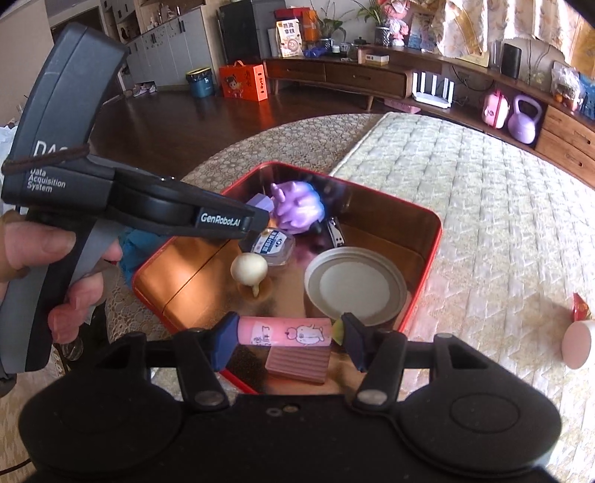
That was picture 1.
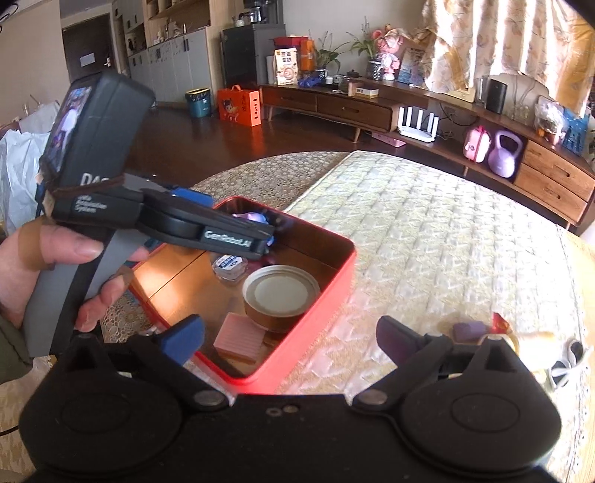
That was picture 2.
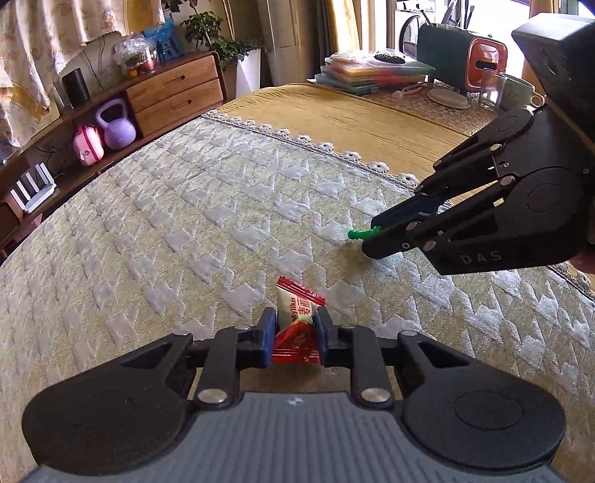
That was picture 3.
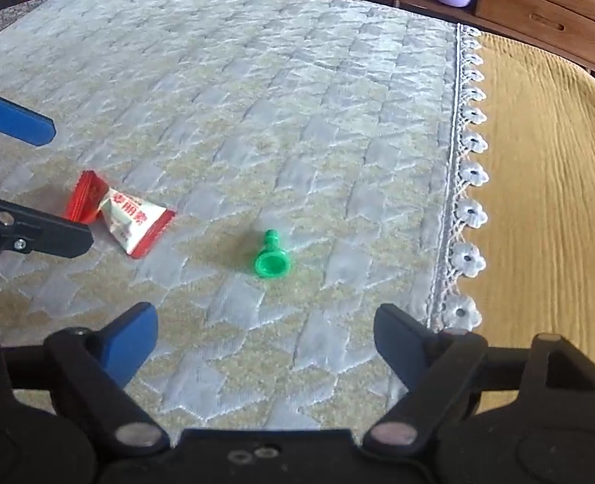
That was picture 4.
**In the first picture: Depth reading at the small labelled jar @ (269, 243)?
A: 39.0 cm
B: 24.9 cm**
B: 24.9 cm

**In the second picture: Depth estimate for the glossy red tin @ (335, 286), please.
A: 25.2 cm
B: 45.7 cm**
A: 25.2 cm

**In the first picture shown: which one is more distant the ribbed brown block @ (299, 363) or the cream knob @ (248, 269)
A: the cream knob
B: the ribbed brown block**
A: the cream knob

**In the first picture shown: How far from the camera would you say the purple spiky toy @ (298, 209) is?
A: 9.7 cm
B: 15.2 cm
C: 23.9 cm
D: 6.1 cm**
C: 23.9 cm

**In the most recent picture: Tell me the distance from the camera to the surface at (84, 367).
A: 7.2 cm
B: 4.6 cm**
A: 7.2 cm

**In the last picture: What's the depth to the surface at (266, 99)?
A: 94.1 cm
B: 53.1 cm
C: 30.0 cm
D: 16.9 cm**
C: 30.0 cm

